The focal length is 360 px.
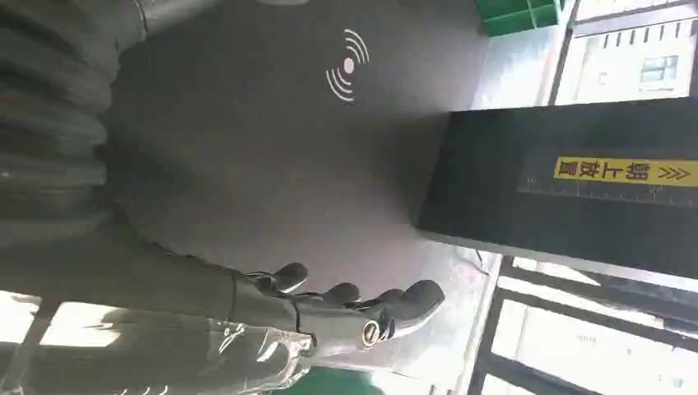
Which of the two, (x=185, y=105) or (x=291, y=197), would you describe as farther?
(x=291, y=197)

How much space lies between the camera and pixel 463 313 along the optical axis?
61.4cm

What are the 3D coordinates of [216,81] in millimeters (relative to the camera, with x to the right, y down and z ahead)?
(-64, -57, 172)

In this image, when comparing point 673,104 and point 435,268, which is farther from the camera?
point 435,268

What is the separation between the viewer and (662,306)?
2062 mm

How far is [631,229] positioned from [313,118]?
250 mm

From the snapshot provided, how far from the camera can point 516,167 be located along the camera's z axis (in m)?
0.335

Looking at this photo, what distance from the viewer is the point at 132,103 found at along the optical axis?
0.474 feet

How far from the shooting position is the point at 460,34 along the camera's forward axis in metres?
0.397

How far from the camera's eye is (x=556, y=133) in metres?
0.325

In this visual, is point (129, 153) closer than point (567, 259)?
Yes

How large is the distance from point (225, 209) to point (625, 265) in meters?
0.282

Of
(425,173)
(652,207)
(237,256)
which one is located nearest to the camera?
(237,256)

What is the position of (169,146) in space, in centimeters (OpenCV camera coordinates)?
(-8.1, -2.4, 15.9)

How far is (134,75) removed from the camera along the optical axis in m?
0.143

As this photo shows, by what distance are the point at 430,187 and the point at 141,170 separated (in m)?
0.294

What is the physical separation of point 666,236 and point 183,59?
328 mm

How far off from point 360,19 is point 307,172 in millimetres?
118

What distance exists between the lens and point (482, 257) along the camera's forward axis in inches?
25.17

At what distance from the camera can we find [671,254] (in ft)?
0.812

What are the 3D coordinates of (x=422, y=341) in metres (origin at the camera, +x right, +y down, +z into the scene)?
(0.097, 0.188, 0.470)

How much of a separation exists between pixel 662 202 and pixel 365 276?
23.4 cm

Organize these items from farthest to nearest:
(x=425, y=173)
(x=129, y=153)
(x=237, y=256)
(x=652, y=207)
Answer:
(x=425, y=173), (x=652, y=207), (x=237, y=256), (x=129, y=153)
